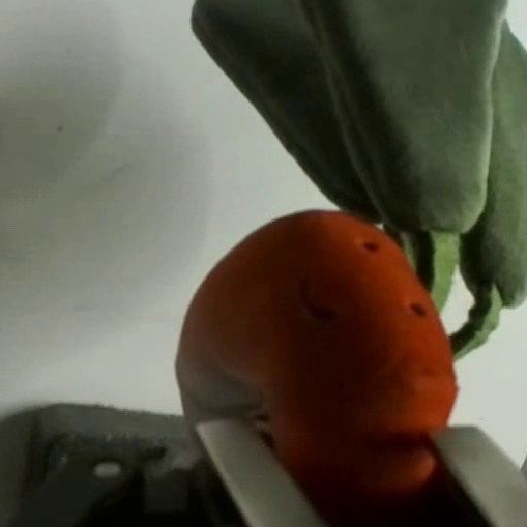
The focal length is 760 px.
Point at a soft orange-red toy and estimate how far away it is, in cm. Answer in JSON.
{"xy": [316, 346], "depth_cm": 12.3}
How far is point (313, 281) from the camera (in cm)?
12.7
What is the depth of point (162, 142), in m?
0.244
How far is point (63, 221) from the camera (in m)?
0.239
